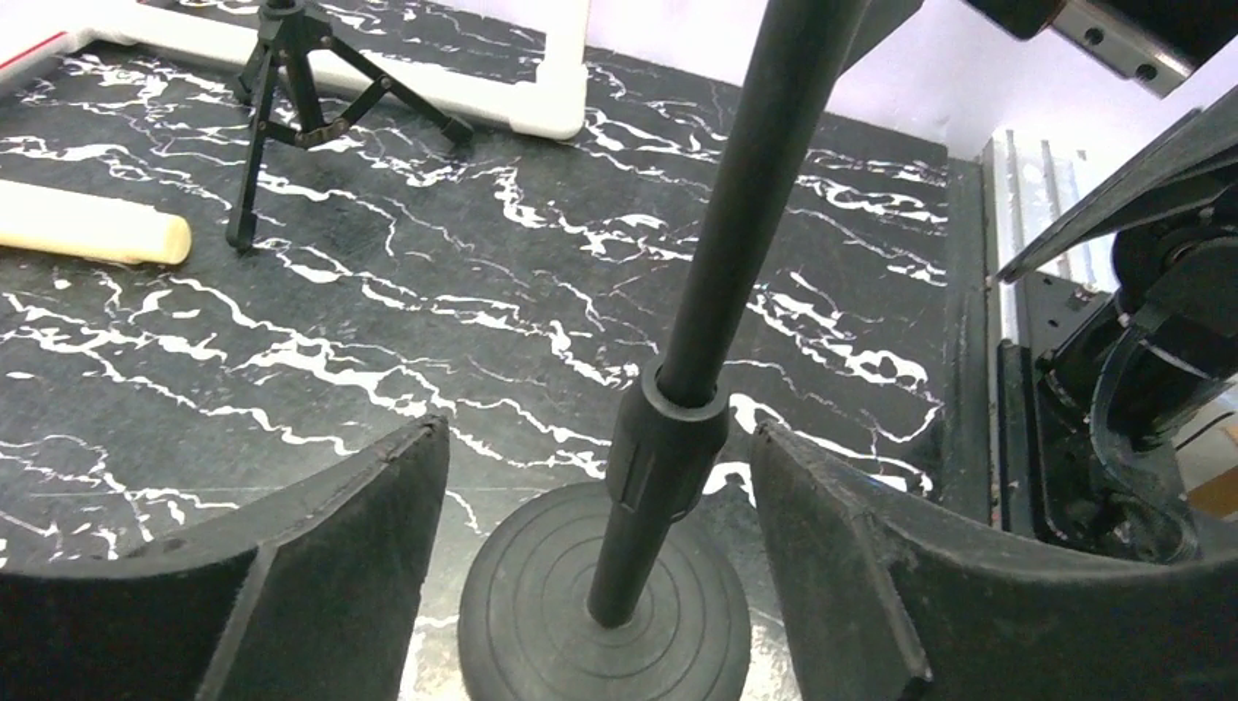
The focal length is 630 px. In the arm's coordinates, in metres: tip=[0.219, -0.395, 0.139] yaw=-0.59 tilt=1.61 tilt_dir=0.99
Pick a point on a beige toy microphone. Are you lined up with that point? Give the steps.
Beige toy microphone: at (88, 227)
Where the gripper would land if lowered straight down: (567, 600)
Error right in the image ≈ -0.252 m
Error up in the image ≈ 0.171 m
Image right, in the arm's axes = (cos(yaw), sin(yaw)) = (cos(-0.59), sin(-0.59)) = (0.831, -0.556)
Image up, in the arm's axes = (-sin(yaw), cos(yaw)) = (0.556, 0.831)
Move = error right · image right + error up · image up = -0.252 · (0.831, -0.556) + 0.171 · (0.556, 0.831) = (-0.114, 0.282) m
Goal = tip + move = (0.219, -0.395) + (-0.114, 0.282) = (0.105, -0.113) m
Distance to move = √((-0.114)² + 0.282²) = 0.304 m
Lined up (within 0.02 m)? 0.304 ≥ 0.02, so no
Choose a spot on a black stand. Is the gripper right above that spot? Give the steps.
Black stand: at (726, 249)
Where the gripper would land if lowered straight down: (567, 600)
Error right in the image ≈ 0.013 m
Error up in the image ≈ -0.007 m (measured in the arm's xy plane; from this camera angle, the point appears above the landing spot)
Image right, in the arm's axes = (cos(yaw), sin(yaw)) = (cos(-0.59), sin(-0.59)) = (0.831, -0.556)
Image up, in the arm's axes = (-sin(yaw), cos(yaw)) = (0.556, 0.831)
Move = error right · image right + error up · image up = 0.013 · (0.831, -0.556) + (-0.007) · (0.556, 0.831) = (0.007, -0.013) m
Goal = tip + move = (0.219, -0.395) + (0.007, -0.013) = (0.226, -0.408) m
Distance to move = √(0.007² + (-0.013)²) = 0.015 m
Lined up (within 0.02 m)? 0.015 < 0.02, so yes
